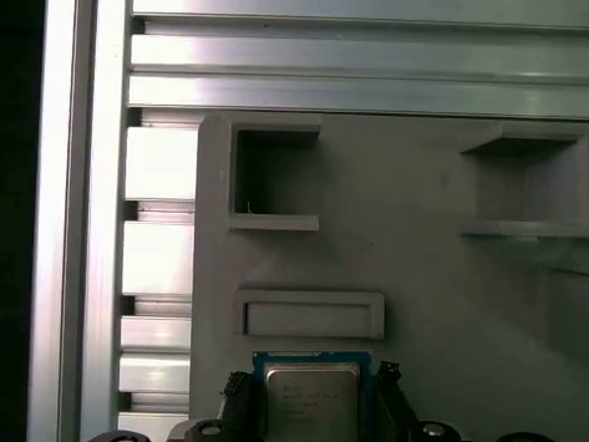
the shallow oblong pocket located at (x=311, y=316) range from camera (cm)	19.4
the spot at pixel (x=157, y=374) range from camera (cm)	20.9
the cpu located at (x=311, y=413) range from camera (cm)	14.7
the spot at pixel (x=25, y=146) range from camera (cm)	104.6
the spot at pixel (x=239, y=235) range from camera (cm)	20.3
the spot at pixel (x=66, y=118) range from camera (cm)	20.6
